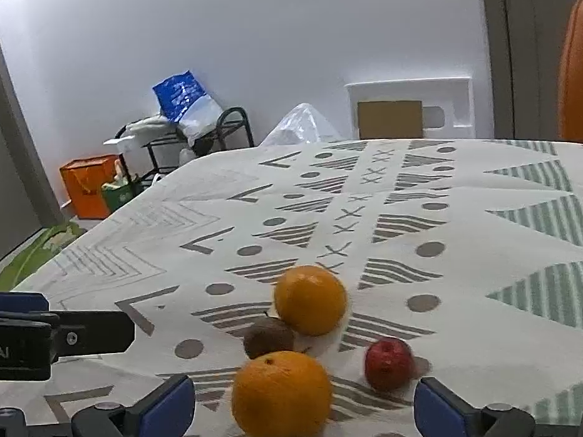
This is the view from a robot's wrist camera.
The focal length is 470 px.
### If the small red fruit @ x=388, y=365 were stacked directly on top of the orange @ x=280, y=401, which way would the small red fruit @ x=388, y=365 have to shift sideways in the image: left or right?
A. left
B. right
A

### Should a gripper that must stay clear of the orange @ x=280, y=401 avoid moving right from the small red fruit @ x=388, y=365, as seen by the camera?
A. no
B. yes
A

